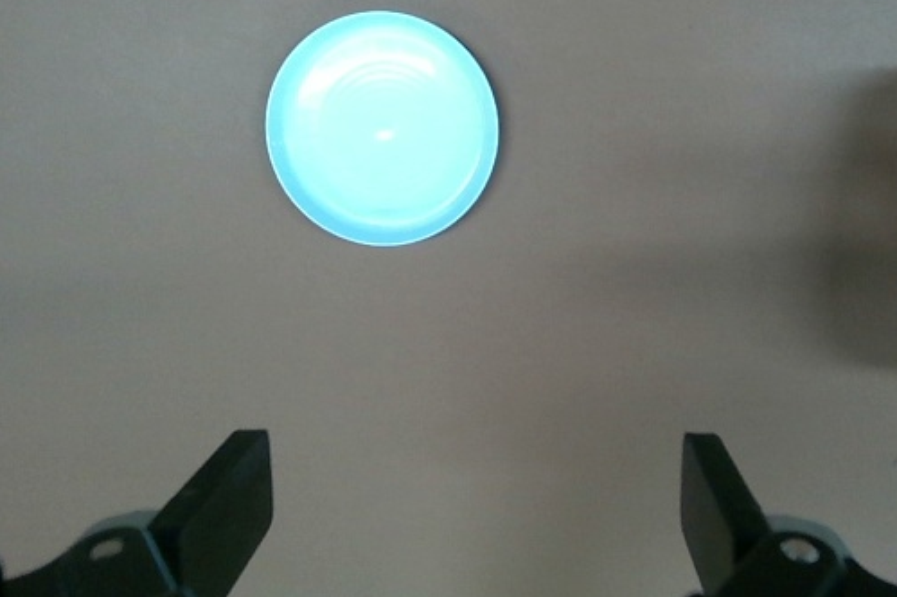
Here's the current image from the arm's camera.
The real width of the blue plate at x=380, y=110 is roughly 7 inches.
